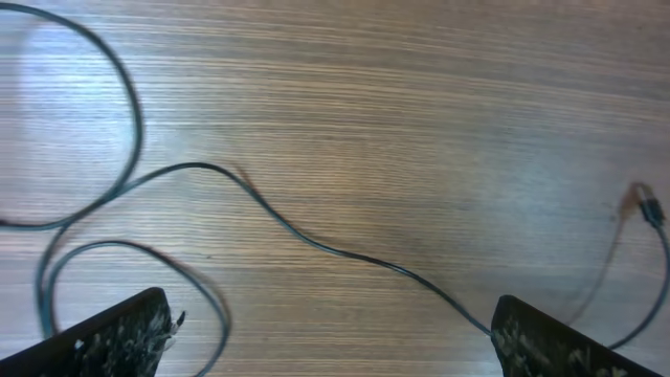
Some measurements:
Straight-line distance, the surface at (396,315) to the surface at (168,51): 0.262 m.
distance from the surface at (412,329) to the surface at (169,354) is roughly 0.198 m
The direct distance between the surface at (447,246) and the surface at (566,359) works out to 0.209 m.
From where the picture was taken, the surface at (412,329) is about 0.282 m away.
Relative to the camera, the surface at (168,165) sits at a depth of 0.244 m.
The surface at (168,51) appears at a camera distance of 0.231 m.
